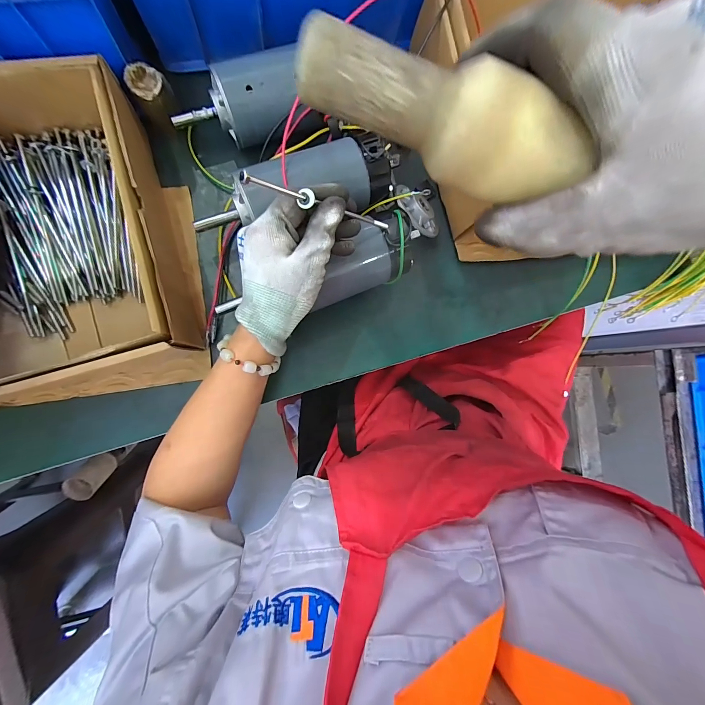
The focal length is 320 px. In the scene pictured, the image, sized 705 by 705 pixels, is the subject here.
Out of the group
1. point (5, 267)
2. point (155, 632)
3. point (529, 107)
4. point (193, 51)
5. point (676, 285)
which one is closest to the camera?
point (529, 107)

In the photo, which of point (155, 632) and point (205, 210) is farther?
point (205, 210)

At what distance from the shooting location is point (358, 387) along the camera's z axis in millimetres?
469

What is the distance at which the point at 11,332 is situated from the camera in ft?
1.05

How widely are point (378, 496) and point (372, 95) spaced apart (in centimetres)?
24.1

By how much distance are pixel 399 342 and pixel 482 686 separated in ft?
1.00

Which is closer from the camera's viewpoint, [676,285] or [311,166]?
[311,166]

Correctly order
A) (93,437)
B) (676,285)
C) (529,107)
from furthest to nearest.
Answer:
1. (93,437)
2. (676,285)
3. (529,107)

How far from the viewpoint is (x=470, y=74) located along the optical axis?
128mm

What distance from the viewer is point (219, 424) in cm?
27.1

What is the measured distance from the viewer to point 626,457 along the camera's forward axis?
1236 millimetres

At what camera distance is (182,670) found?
0.17 m

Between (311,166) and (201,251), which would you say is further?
(201,251)

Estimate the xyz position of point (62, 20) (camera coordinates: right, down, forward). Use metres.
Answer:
(-0.235, -0.269, 0.260)

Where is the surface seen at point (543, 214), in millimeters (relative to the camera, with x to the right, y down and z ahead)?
(81, -59, 137)

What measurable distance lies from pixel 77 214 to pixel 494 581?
1.556ft

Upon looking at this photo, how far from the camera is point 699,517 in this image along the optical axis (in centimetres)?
53.9

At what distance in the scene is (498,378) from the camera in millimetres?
524

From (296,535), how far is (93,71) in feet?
1.35

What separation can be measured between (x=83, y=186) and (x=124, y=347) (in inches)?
7.70

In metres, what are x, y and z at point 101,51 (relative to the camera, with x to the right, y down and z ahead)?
(-0.223, -0.267, 0.285)

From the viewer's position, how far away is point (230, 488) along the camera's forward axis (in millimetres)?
324

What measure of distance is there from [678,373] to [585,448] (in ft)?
2.11
